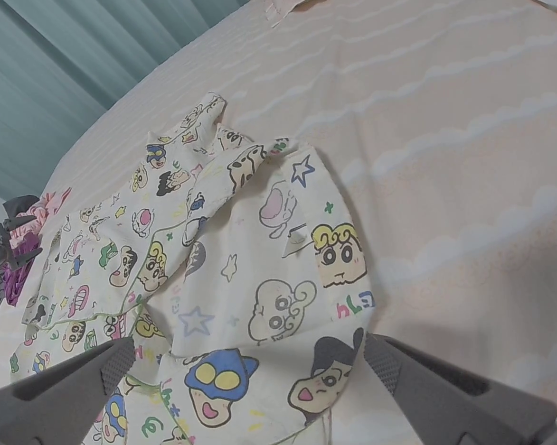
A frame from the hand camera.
[request] distance camera pixel (x=79, y=98)
A: 118.3 centimetres B: 68.6 centimetres C: 203.9 centimetres
[reply] A
[request] Which one is farther, camera-wise: pixel (x=430, y=212) or pixel (x=295, y=29)?
A: pixel (x=295, y=29) B: pixel (x=430, y=212)
[reply] A
[request] What is the direct line distance between pixel (x=295, y=29) and pixel (x=190, y=257)?
A: 44.6 centimetres B: 28.0 centimetres C: 71.1 centimetres
[reply] A
[request] Quick one: pixel (x=106, y=224) or pixel (x=153, y=13), which is farther out from the camera?
A: pixel (x=106, y=224) B: pixel (x=153, y=13)
[reply] B
[request] From the camera, how far is pixel (x=158, y=30)?
A: 105.5 centimetres B: 43.0 centimetres C: 67.4 centimetres
[reply] A
[request] i need the depth for pixel (x=190, y=257)
A: 10.0 centimetres B: 2.4 centimetres C: 4.9 centimetres D: 20.4 centimetres
[reply] D
[request] Measure how far pixel (x=106, y=224) and pixel (x=430, y=212) are from each other.
A: 24.6 centimetres B: 63.2 centimetres C: 39.4 centimetres D: 101.4 centimetres
[reply] C
